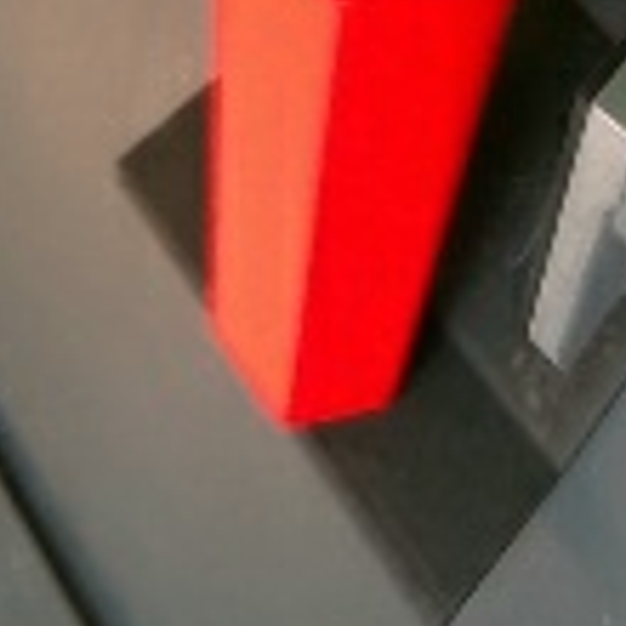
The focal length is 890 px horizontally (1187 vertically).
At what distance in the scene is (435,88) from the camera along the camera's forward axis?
134 millimetres

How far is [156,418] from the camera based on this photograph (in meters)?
0.28

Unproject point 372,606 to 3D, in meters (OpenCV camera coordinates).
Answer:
(0.016, 0.060, 0.247)

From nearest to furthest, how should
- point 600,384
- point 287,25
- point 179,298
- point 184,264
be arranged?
point 287,25, point 600,384, point 184,264, point 179,298

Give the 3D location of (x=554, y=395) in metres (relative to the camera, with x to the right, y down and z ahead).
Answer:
(0.056, 0.014, 0.205)

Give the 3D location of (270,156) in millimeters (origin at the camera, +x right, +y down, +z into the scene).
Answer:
(-7, -20, 152)

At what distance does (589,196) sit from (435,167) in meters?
0.04

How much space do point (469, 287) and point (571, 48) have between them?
4.8 centimetres

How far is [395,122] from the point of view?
0.453 feet

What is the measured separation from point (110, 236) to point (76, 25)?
52 millimetres

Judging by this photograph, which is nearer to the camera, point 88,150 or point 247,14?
point 247,14

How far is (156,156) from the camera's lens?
231 millimetres

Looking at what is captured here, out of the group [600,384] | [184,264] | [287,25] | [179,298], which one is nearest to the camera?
[287,25]

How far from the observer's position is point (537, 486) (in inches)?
8.08

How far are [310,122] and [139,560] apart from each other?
7.40 inches

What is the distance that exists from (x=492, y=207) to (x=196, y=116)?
81 millimetres

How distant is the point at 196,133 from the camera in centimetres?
23.4

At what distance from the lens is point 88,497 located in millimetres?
306

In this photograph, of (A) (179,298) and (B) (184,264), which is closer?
(B) (184,264)

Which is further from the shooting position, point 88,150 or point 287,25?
point 88,150

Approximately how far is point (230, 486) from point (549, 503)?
0.10m

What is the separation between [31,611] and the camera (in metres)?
0.30

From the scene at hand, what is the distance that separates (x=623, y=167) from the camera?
109 millimetres
